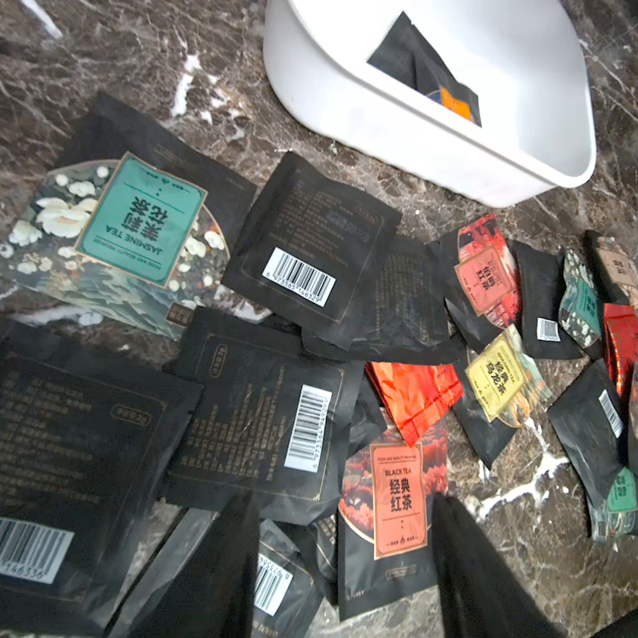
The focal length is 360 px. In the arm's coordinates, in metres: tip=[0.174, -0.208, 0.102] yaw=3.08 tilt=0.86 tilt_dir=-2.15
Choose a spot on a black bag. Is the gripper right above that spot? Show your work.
Black bag: at (3, 526)
Spot straight below the gripper: (264, 468)
Error right in the picture ≈ -0.089 m
Error up in the picture ≈ -0.012 m
Picture right, in the arm's axes = (cos(yaw), sin(yaw)) = (cos(3.08), sin(3.08)) = (-0.998, 0.062)
Picture up, in the arm's axes = (-sin(yaw), cos(yaw)) = (-0.062, -0.998)
Move = error right · picture right + error up · picture up = -0.089 · (-0.998, 0.062) + (-0.012) · (-0.062, -0.998) = (0.090, 0.006) m
New position = tip + move = (0.174, -0.208) + (0.090, 0.006) = (0.264, -0.202) m
Distance to move = √(0.090² + 0.006²) = 0.090 m
Lined up (within 0.02 m)? 0.090 ≥ 0.02, so no
